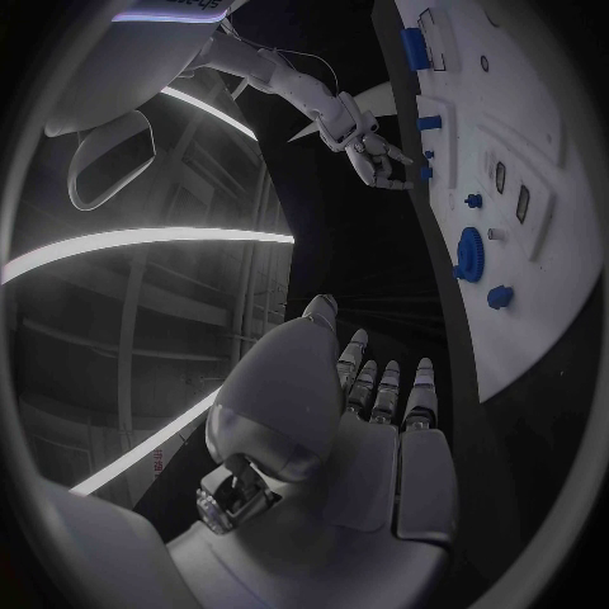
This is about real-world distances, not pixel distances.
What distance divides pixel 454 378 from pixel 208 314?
2520 millimetres

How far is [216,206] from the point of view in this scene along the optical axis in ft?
7.882

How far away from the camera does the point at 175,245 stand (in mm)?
1889

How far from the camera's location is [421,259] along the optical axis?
3.437ft

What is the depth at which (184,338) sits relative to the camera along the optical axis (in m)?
2.066

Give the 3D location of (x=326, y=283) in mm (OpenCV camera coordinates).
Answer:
(169, -141, 1472)

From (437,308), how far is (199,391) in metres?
3.024

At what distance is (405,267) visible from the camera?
1.118 metres

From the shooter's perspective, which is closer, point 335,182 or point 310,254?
point 335,182

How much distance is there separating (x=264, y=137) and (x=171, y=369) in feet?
8.369

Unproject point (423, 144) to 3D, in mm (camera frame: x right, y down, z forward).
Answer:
(241, -266, 253)

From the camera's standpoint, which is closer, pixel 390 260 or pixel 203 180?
pixel 390 260

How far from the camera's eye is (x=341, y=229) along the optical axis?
1.418 m

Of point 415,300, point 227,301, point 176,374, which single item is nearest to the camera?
point 415,300

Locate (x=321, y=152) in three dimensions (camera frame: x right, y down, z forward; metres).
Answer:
(0.114, -0.945, 1.155)

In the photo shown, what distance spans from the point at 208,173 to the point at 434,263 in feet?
9.945

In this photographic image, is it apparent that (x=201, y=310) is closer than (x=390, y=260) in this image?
No

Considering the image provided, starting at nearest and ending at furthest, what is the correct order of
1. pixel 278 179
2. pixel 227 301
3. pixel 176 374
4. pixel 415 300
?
pixel 415 300 → pixel 278 179 → pixel 176 374 → pixel 227 301

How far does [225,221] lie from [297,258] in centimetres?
172.9

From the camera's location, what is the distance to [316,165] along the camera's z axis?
122.8 centimetres

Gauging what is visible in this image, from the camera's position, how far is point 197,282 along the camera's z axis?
7.236 feet

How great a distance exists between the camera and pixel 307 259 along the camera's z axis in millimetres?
1602

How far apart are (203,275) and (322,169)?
2066 mm
